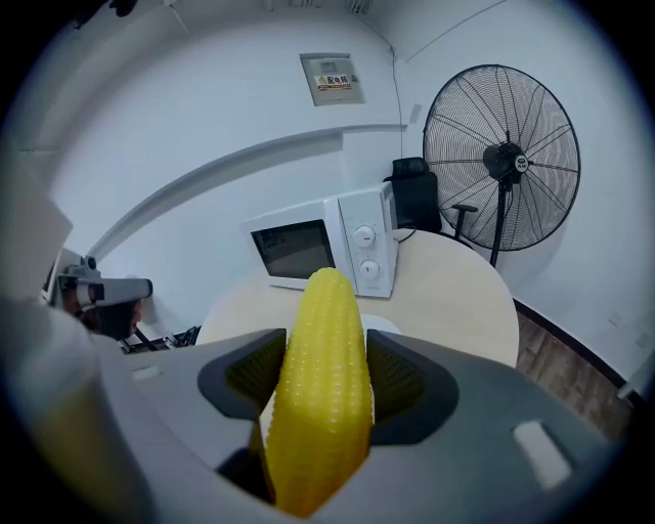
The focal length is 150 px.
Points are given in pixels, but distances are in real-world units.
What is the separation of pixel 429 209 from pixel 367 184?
0.62m

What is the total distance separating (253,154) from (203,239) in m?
0.85

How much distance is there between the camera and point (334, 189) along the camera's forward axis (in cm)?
131.3

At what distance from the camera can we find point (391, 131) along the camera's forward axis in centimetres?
113.2

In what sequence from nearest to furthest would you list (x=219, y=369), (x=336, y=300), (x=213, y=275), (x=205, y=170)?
(x=219, y=369), (x=336, y=300), (x=205, y=170), (x=213, y=275)

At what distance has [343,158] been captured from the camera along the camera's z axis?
122.1cm

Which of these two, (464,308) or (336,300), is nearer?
(336,300)

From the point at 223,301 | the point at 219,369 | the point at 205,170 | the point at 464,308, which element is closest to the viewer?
the point at 219,369

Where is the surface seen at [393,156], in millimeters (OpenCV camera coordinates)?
(595, -924, 1217)

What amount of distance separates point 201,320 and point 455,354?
2.09 metres

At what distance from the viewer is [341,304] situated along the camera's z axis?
0.10 metres

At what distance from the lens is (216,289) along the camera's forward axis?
1.31 m

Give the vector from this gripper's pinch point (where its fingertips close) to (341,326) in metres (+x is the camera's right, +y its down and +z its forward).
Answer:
(0.014, -0.012, -0.022)

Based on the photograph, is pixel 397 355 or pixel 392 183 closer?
pixel 397 355

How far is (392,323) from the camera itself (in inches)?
11.23

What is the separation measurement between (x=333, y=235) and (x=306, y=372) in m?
0.27

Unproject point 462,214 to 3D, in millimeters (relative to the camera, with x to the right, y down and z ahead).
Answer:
(1036, -326, 961)

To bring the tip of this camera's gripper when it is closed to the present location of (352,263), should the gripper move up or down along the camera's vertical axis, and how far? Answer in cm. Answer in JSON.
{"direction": "up", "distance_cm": 3.7}

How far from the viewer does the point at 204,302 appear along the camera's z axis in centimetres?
130.9

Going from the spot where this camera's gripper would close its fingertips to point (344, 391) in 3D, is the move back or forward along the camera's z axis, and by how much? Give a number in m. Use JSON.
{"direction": "back", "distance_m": 0.050}

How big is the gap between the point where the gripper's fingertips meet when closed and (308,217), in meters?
0.27

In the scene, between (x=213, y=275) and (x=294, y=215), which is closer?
(x=294, y=215)

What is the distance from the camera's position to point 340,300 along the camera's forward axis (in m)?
0.10

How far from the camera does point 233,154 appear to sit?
91.0 centimetres

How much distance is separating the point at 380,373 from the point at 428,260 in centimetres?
49.8

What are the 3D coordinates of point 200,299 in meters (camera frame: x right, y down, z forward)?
(-1.327, 0.445, 1.287)

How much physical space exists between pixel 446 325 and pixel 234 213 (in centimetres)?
145.5
